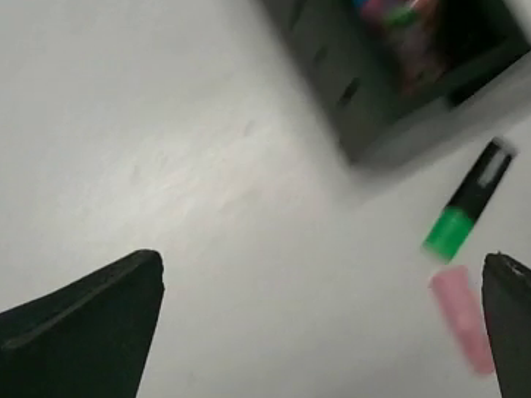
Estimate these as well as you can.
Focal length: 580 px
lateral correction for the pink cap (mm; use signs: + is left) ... -93
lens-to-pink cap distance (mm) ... 434
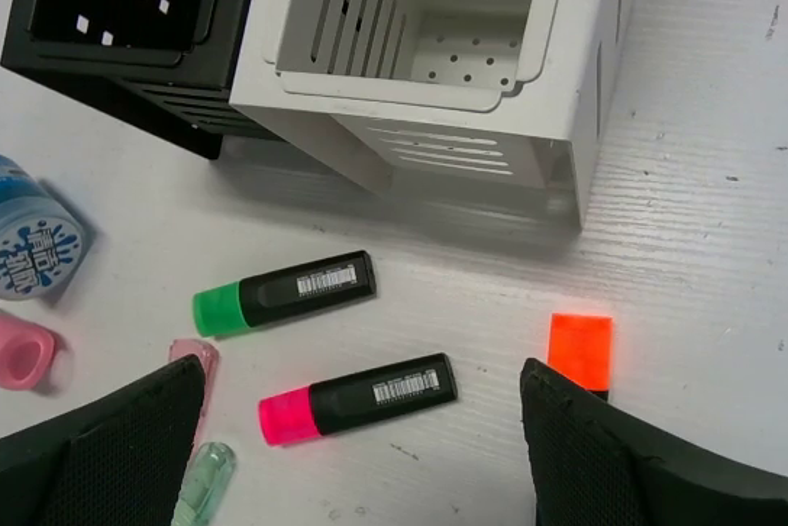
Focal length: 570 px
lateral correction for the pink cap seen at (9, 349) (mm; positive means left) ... 221
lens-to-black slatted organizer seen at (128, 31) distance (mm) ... 250
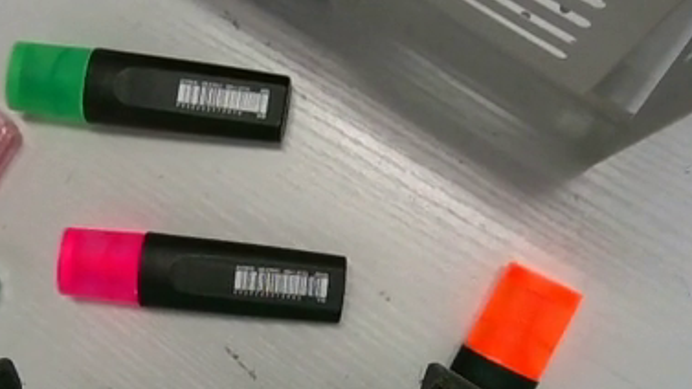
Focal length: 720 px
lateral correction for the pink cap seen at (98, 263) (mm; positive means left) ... 49
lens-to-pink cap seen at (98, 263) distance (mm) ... 261
